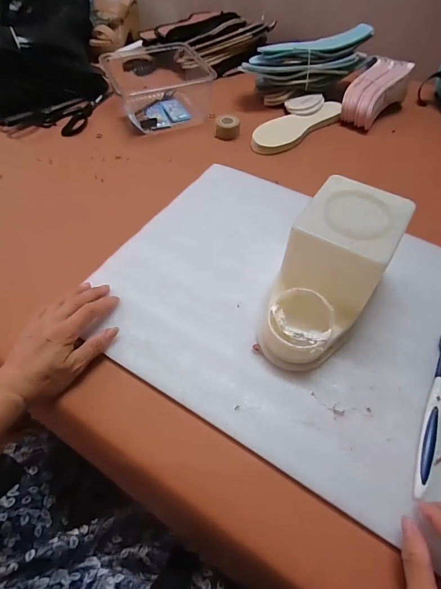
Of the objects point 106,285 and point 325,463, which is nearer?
point 325,463

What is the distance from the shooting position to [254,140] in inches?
24.70

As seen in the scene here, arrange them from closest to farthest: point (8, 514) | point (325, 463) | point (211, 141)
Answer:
point (325, 463) < point (8, 514) < point (211, 141)

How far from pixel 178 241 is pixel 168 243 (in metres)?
0.015

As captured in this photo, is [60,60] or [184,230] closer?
[184,230]

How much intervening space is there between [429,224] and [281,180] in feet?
0.779

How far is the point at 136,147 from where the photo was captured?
0.639 metres

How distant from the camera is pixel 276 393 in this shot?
1.131 ft

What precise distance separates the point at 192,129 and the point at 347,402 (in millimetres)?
574

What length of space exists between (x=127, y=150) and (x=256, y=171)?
24.8 centimetres

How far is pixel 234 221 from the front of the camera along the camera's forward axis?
1.622 feet

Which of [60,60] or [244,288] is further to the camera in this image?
[60,60]

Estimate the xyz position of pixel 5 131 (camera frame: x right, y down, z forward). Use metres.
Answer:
(-0.432, -0.327, 0.671)

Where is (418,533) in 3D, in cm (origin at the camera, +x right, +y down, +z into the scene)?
(15.4, 18.6, 26.0)

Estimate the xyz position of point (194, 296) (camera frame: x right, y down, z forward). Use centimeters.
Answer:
(-3.3, 0.3, 42.6)

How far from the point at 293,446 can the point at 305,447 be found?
0.037 ft

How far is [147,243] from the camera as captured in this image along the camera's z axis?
46.8cm

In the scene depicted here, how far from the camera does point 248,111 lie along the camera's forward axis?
0.726 meters

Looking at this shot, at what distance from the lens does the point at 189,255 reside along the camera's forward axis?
0.463m

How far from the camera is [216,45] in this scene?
76.4 centimetres

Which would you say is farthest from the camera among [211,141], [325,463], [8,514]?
[211,141]

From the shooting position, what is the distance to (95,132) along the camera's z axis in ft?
2.186

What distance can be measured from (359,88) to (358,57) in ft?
0.337
